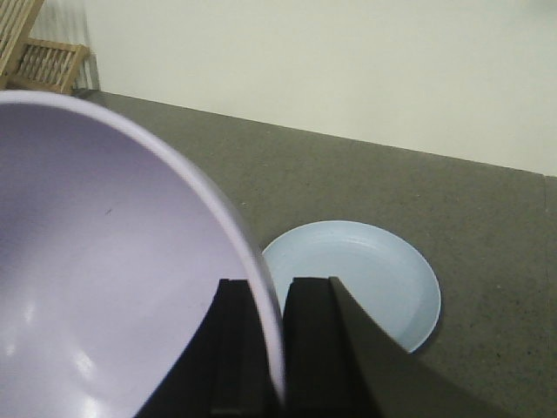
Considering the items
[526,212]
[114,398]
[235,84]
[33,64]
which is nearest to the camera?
[114,398]

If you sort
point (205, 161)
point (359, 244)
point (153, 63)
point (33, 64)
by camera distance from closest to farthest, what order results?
point (359, 244) < point (205, 161) < point (153, 63) < point (33, 64)

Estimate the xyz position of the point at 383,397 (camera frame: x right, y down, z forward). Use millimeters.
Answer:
(16, 30, 66)

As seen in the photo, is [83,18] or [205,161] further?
[83,18]

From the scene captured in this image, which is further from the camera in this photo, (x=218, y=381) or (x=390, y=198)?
(x=390, y=198)

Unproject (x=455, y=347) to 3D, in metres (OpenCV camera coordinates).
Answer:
(0.193, 0.167, 0.481)

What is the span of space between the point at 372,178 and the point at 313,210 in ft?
0.456

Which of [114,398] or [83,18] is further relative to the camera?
[83,18]

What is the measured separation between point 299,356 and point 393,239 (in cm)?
52.4

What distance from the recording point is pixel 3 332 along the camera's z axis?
0.158 meters

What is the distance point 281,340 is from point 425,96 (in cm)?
75.0

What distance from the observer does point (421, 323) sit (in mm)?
487

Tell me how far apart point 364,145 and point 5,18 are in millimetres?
806

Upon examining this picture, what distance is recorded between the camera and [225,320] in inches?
3.72

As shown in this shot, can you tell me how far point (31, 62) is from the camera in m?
1.073

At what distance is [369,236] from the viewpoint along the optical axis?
597 mm

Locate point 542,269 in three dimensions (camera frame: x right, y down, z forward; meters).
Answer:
(0.343, 0.096, 0.574)

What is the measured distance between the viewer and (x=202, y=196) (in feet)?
0.318

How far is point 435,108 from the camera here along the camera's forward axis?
0.767 meters

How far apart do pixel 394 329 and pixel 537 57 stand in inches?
18.75

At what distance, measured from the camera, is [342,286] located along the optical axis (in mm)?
113

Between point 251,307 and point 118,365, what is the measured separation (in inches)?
3.40

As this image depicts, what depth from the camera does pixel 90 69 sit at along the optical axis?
3.576 ft
